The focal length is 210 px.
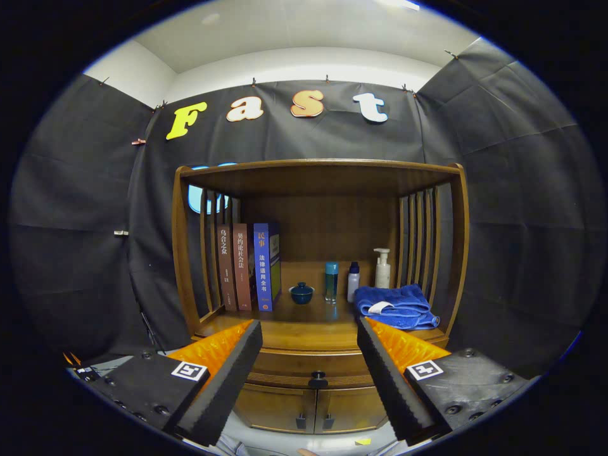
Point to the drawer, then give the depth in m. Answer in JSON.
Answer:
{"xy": [313, 366], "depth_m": 0.300}

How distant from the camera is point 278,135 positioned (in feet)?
3.15

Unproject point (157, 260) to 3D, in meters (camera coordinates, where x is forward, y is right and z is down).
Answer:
(1.014, -0.887, 0.213)

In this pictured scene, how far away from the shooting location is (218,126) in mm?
979

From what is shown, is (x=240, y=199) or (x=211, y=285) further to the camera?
(x=240, y=199)

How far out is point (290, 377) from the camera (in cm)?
30.3

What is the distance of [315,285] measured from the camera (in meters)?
0.67

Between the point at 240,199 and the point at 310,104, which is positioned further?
the point at 310,104

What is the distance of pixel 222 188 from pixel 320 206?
328 mm

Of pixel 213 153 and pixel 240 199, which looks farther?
pixel 213 153

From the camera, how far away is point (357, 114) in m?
0.94

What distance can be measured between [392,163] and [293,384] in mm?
512

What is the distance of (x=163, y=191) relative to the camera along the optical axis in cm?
99.3

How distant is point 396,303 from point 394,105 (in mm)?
1211

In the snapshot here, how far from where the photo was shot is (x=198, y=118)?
3.217ft

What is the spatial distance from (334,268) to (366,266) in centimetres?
16.5

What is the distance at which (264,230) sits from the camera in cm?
50.3

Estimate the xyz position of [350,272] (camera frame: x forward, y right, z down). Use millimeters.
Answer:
(567, 132, 143)
